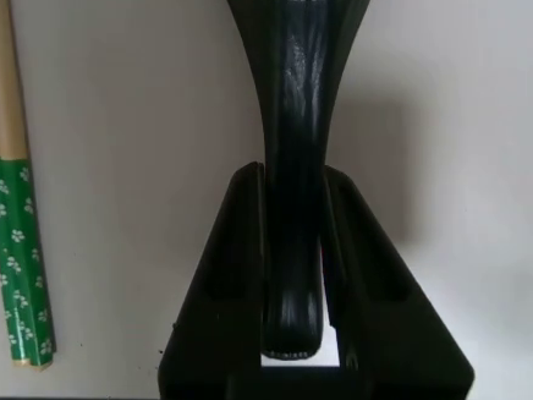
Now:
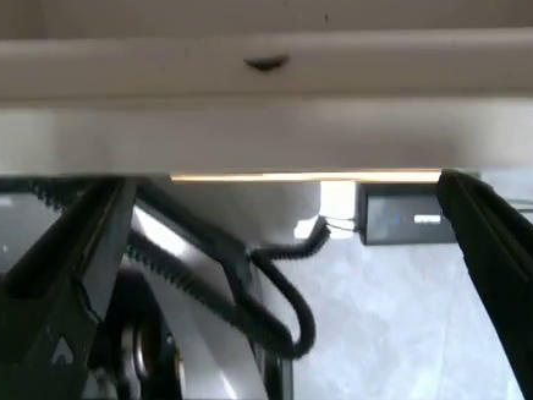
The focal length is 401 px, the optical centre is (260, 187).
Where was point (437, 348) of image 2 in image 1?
out of view
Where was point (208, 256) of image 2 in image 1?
out of view
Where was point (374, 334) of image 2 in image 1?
out of view
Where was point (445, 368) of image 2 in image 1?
out of view
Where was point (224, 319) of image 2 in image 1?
out of view
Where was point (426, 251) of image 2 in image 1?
out of view
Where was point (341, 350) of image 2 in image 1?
out of view
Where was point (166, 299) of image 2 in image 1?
out of view
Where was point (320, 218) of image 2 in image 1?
out of view
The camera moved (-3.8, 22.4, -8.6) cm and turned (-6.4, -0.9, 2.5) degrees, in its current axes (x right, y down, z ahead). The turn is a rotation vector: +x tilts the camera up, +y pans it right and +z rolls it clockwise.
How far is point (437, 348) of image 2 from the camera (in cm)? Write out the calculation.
In image 1: out of view, so can't triangulate
Depth ~ 81.4 cm
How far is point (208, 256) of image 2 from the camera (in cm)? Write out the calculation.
In image 1: out of view, so can't triangulate
Depth ~ 45.6 cm
